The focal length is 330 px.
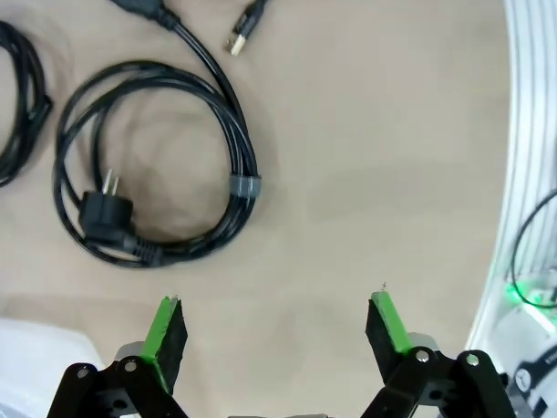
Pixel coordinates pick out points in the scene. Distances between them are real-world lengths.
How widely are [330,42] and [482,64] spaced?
117mm

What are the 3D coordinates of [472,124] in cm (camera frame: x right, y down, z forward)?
(14.3, -6.3, 20.9)

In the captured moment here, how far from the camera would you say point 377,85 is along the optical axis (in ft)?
0.659

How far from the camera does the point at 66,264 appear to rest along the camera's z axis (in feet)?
0.798

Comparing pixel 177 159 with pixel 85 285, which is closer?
pixel 177 159

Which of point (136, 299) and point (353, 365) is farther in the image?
point (353, 365)

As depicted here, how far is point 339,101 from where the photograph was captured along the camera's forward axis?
0.205m

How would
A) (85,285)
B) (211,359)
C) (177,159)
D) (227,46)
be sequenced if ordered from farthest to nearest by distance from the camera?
1. (211,359)
2. (85,285)
3. (177,159)
4. (227,46)

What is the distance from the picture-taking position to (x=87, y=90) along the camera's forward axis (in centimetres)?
19.5

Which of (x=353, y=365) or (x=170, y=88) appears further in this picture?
(x=353, y=365)

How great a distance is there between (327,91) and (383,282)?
6.06 inches

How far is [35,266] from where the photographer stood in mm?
244

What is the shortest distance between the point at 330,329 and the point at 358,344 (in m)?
0.036

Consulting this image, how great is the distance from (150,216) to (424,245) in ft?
0.691

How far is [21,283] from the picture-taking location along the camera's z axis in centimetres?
25.1

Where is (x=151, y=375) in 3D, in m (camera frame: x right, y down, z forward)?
(-0.040, 0.052, 0.089)

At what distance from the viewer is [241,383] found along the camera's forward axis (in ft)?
0.963

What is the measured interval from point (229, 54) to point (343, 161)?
0.339 feet

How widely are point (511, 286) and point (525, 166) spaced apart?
194 millimetres

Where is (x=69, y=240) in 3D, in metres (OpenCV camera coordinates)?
(-0.173, 0.025, 0.235)

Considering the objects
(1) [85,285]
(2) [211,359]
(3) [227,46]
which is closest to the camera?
(3) [227,46]

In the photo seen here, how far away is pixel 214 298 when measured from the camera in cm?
25.5

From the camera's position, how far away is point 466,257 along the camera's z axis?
0.816 feet
